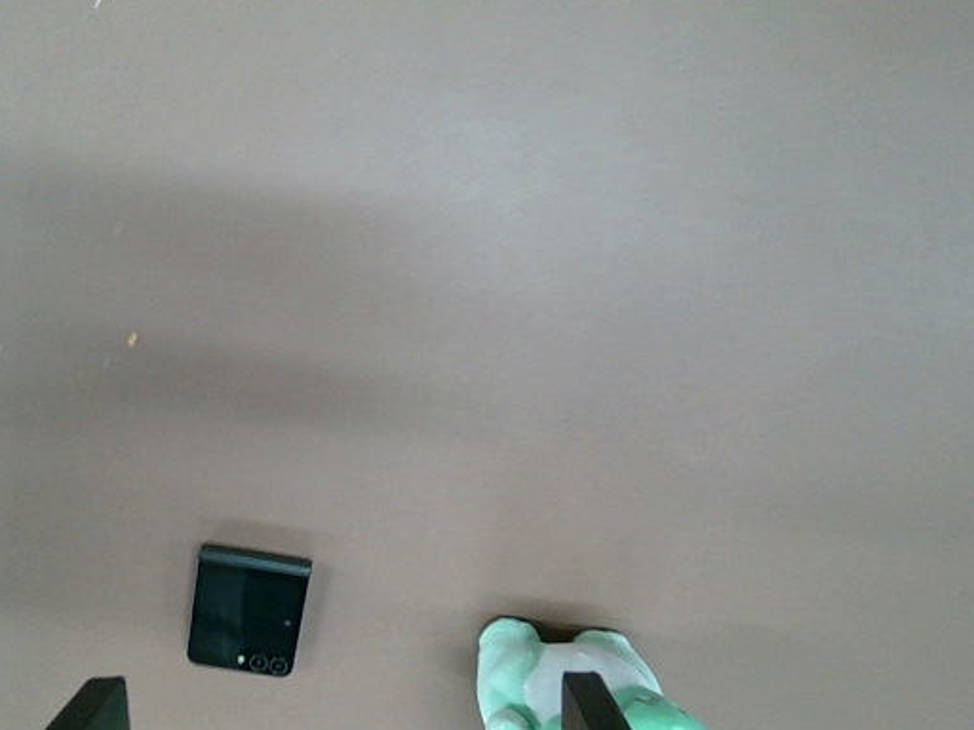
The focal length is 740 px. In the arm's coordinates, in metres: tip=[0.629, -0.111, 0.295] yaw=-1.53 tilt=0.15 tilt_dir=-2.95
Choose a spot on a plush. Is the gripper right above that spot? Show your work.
Plush: pixel (524, 668)
Where the gripper would land: (359, 390)
Offset right in the image ≈ 0.096 m
Offset up in the image ≈ -0.165 m
Image right, in the arm's axes = (cos(yaw), sin(yaw)) = (cos(-1.53), sin(-1.53)) = (0.041, -0.999)
Image up, in the arm's axes = (-sin(yaw), cos(yaw)) = (0.999, 0.041)
Move = offset right * image right + offset up * image up = 0.096 * (0.041, -0.999) + (-0.165) * (0.999, 0.041) = (-0.161, -0.103) m
Target = tip + move = (0.629, -0.111) + (-0.161, -0.103) = (0.468, -0.214) m
Distance to move = sqrt((-0.161)^2 + (-0.103)^2) = 0.191 m
Lined up (within 0.02 m)? 0.191 >= 0.02, so no
